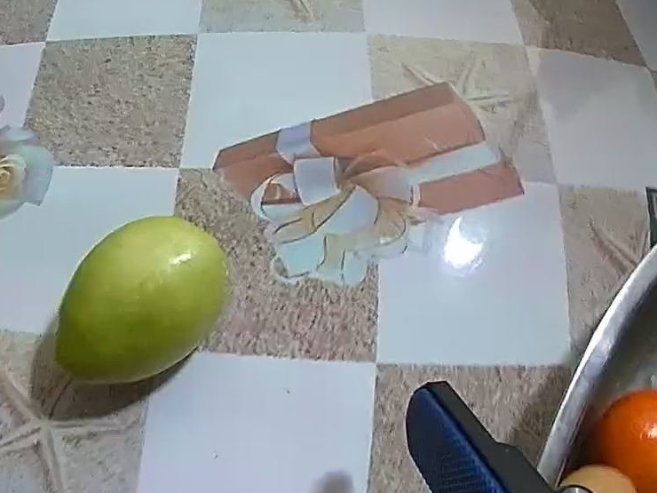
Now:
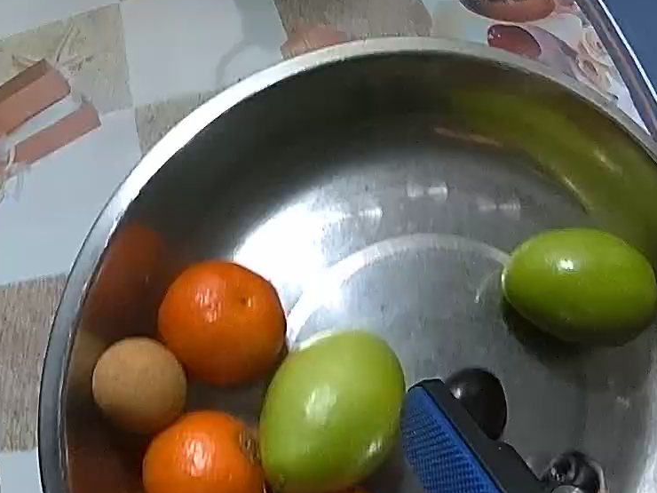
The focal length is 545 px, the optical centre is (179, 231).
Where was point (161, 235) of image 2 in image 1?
[619, 358]
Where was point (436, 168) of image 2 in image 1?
out of view
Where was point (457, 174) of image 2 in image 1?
out of view
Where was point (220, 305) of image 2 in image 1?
out of view
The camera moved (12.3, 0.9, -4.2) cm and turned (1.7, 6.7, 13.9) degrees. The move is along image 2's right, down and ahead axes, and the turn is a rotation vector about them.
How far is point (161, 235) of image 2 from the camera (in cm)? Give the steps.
In image 1: (619, 358)
Lens distortion: too large to triangulate
Depth by eye ≈ 17.1 cm
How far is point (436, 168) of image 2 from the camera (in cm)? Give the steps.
In image 1: out of view, so can't triangulate
Depth by eye ≈ 18.1 cm
